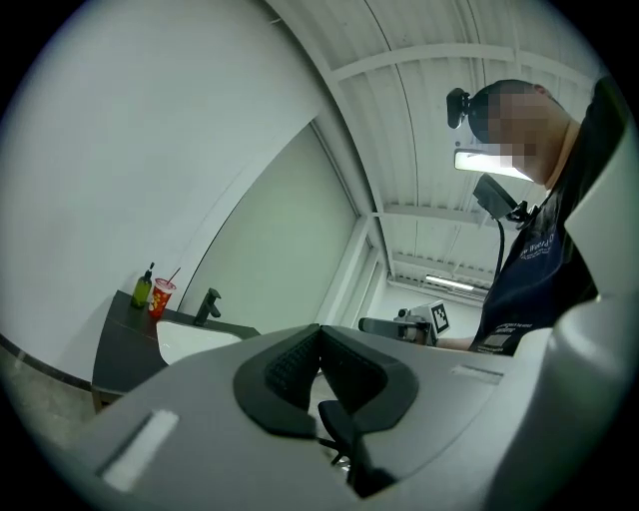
- delta depth the surface at (382, 244) vs the surface at (288, 279)? Report lengths in metres.
- Around 1.67m.
- Which of these is closer to the viewer: the surface at (333, 184) or the surface at (405, 301)?
- The surface at (333, 184).
- Distance, the surface at (405, 301) to the surface at (421, 280)? Report lengths in metres.
- Around 0.78m.
- whether the surface at (421, 280) is farther from the viewer than the surface at (437, 334)
Answer yes or no.
- Yes.
- I'd like to know the distance between the surface at (288, 279) and the surface at (333, 184). Report lengths in metres.
- Around 1.18m.
- Roughly how far is the surface at (434, 206) from the surface at (382, 244) in the actual scene? Report lengths in metres.
- Around 1.38m.
